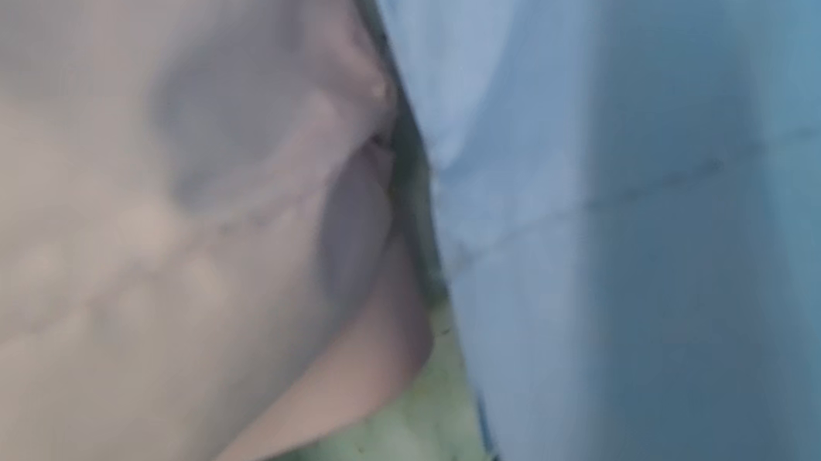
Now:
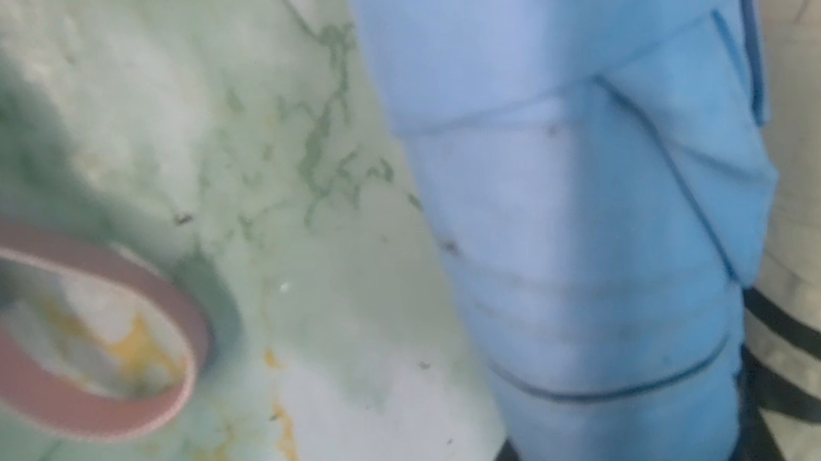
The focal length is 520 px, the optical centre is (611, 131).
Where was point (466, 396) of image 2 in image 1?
out of view
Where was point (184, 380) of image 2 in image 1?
out of view
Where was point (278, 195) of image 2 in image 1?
out of view
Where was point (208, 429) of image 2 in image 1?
out of view
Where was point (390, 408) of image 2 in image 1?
out of view
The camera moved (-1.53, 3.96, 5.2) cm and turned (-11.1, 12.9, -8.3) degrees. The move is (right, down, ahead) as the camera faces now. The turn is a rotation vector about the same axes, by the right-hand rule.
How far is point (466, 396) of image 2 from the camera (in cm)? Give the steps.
Match in image 1: out of view, so can't triangulate
Estimated depth ≈ 10.8 cm
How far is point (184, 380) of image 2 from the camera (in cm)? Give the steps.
Match in image 1: out of view, so can't triangulate
Estimated depth ≈ 8.3 cm
